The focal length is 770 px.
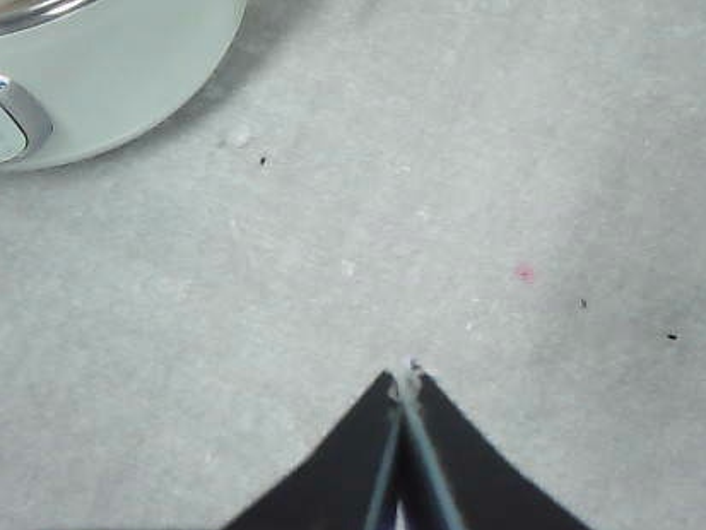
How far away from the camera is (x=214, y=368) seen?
400mm

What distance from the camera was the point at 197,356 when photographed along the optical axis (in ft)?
1.315

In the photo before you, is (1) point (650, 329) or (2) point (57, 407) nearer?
(2) point (57, 407)

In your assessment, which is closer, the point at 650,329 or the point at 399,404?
the point at 399,404

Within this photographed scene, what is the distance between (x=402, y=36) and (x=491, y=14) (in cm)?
6.0

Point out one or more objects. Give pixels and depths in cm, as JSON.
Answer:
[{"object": "pot", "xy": [91, 58], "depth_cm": 32.8}]

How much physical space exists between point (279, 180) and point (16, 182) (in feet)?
0.443

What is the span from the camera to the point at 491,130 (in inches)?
17.69

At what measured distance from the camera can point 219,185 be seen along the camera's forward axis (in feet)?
1.400

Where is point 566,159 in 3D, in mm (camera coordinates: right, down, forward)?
(127, -63, 449)

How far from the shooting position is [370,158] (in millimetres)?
438

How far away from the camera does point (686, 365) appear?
16.53 inches

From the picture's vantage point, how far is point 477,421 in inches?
15.85

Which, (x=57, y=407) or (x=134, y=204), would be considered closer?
(x=57, y=407)

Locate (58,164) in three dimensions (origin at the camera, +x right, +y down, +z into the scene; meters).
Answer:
(-0.144, -0.049, 0.391)

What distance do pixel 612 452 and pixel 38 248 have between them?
0.317 metres

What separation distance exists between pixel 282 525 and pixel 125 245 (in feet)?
1.154

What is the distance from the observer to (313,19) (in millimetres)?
459
